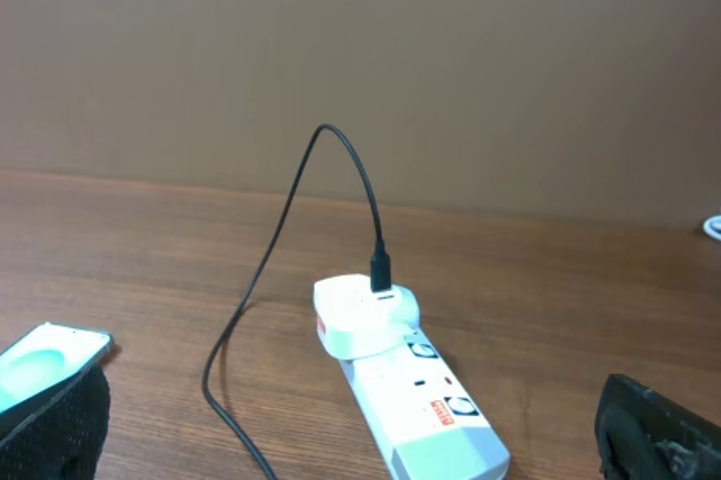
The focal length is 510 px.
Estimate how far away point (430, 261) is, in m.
0.521
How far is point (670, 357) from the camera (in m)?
0.395
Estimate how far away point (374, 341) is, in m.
0.342
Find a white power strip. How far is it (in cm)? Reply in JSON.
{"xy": [446, 455], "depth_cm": 27.8}
